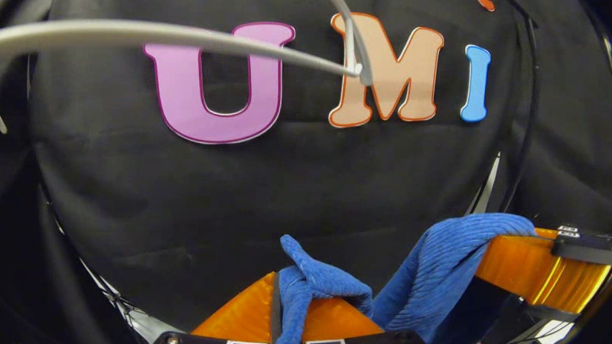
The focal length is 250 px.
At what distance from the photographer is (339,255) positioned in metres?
0.67

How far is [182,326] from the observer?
0.62 meters

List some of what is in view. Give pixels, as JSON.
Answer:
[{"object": "hanger", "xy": [138, 35]}]

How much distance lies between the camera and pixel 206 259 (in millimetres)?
555

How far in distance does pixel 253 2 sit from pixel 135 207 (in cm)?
56.0

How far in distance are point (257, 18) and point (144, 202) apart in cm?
50.4

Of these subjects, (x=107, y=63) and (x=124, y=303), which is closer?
(x=107, y=63)

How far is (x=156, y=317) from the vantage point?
57.3 centimetres

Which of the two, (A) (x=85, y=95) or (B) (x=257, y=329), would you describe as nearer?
(B) (x=257, y=329)

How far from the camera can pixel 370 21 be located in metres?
0.42

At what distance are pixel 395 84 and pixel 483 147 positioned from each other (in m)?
0.46

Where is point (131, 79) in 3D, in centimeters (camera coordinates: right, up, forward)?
(-34.1, 21.0, 36.3)

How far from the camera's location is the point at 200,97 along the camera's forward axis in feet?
1.40

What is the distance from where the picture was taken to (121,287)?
1.608ft

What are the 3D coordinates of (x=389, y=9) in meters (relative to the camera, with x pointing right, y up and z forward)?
(0.205, 0.424, 0.424)

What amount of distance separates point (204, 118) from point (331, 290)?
44.2cm

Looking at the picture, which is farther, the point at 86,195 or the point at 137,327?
the point at 137,327

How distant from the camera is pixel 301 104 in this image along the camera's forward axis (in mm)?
486
